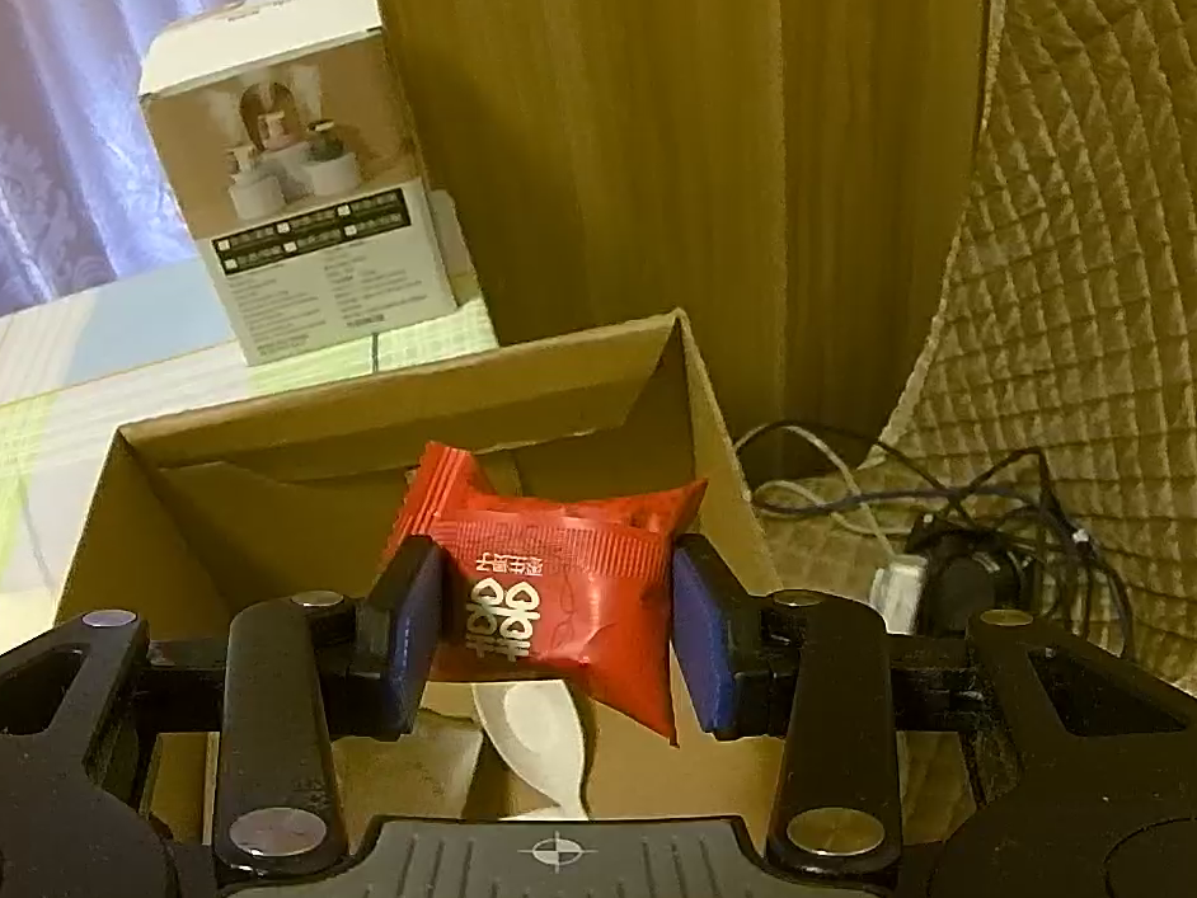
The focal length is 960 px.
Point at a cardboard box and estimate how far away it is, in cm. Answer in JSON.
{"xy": [278, 118], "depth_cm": 46.9}
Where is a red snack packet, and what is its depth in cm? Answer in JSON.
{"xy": [561, 589], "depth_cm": 13.3}
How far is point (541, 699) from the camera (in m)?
0.343
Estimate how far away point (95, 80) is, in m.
1.373
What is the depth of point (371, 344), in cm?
55.5
